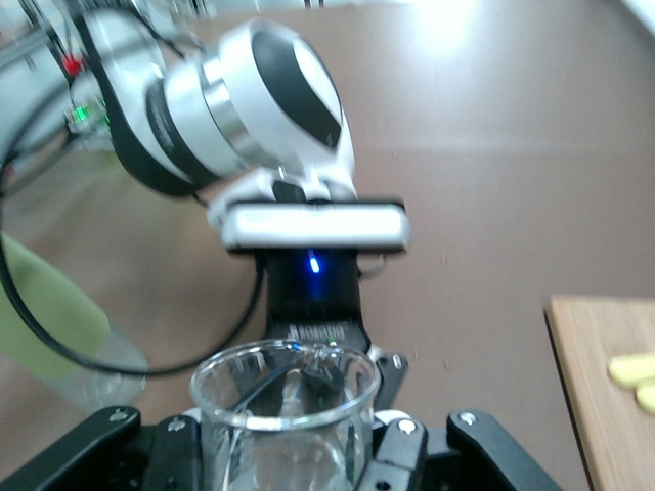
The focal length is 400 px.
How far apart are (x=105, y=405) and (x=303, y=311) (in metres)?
0.256

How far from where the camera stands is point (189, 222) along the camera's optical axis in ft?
1.876

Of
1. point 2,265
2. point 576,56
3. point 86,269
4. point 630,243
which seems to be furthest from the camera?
point 576,56

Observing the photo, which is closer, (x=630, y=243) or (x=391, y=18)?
(x=630, y=243)

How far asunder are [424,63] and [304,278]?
73.7cm

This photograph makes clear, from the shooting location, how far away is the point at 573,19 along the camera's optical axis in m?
0.906

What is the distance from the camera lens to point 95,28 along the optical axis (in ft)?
0.980

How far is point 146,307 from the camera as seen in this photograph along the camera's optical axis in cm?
47.5

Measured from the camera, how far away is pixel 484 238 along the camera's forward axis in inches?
19.32

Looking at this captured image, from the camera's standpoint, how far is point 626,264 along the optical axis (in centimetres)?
44.0

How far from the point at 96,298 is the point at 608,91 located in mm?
871

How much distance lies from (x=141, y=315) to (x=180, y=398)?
0.126 metres

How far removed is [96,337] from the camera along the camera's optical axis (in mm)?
342

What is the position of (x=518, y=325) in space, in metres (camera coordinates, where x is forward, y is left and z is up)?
(0.405, -0.194, -0.081)

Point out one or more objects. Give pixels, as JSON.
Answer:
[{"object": "clear glass cup", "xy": [284, 404]}]

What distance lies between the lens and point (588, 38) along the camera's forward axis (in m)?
0.833

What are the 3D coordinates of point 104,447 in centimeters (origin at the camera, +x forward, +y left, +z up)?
(9.4, 5.4, -4.8)

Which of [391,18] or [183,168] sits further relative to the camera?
[391,18]
